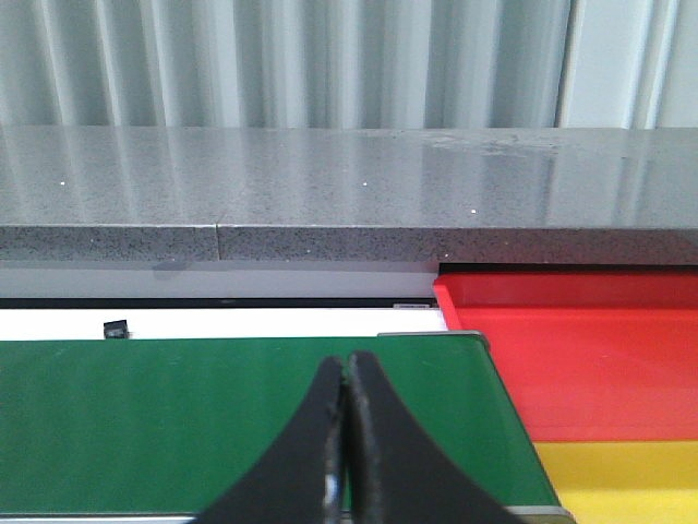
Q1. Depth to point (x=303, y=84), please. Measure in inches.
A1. ~42.7 inches

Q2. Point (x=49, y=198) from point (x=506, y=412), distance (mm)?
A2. ~543 millimeters

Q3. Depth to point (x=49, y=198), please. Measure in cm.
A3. ~60.9 centimeters

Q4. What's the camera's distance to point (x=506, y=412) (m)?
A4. ~0.305 meters

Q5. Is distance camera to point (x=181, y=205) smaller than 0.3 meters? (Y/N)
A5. N

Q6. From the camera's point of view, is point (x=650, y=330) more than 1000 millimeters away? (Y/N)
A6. N

